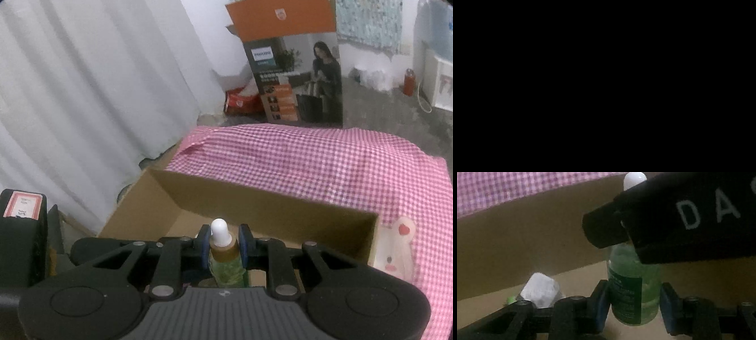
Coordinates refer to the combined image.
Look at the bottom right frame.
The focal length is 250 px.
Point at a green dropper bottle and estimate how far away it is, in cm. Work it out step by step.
Pixel: (633, 292)
Edge pixels: (609, 286), (660, 281)
Size in pixels = sqrt((660 - 609)**2 + (286 - 281)**2) = 51 px
True size ~ 2.7 cm
Depth = focal length * true size / size in pixels = 250 * 2.7 / 51 = 13.2 cm
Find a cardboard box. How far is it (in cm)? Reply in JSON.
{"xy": [502, 236], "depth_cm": 19.2}
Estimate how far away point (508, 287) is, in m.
0.24
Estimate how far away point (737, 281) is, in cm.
22.0
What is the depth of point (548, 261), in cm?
23.7
